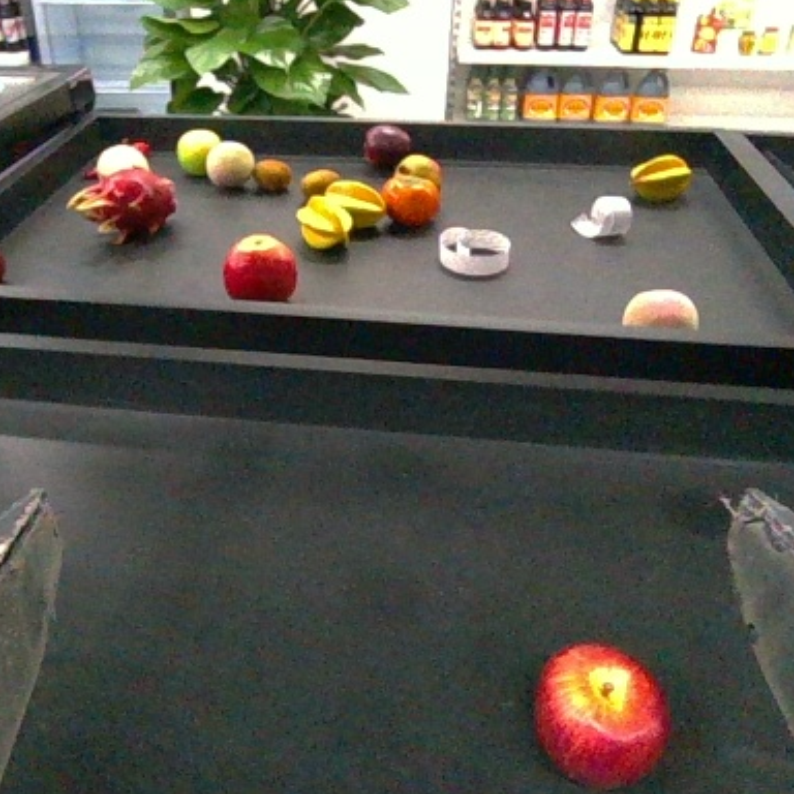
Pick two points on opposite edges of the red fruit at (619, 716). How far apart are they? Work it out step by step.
True span ≈ 8.0 cm
Opposite edges: (536, 716), (668, 716)
Span in the image = 668 - 536 = 132 px
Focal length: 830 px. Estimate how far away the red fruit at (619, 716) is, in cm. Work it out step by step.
Distance = focal length · true span / span in the image = 830 · 8.0 / 132 = 50.3 cm
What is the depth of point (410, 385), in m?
0.80
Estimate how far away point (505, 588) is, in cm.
65.3
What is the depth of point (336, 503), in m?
0.74
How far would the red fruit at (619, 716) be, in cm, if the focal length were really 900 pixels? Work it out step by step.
Distance = focal length · true span / span in the image = 900 · 8.0 / 132 = 54.5 cm
